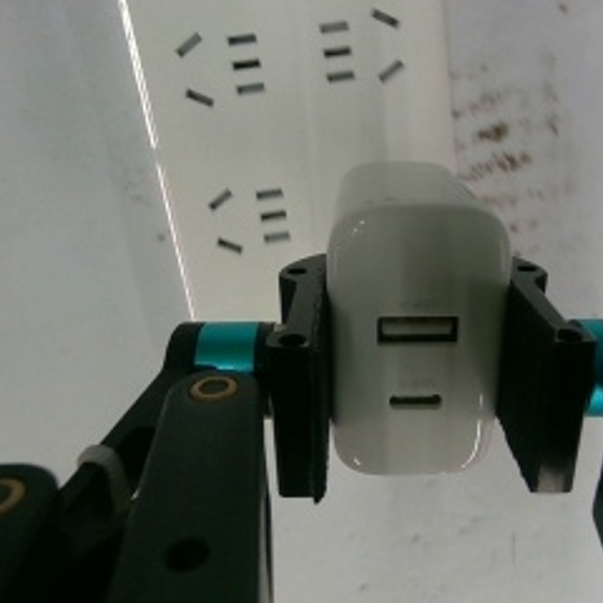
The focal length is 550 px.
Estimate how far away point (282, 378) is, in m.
0.081
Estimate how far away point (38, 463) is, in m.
0.209
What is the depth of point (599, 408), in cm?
8.7
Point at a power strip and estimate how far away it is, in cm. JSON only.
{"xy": [297, 89], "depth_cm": 15.1}
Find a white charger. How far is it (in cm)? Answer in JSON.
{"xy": [418, 244], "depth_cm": 9.0}
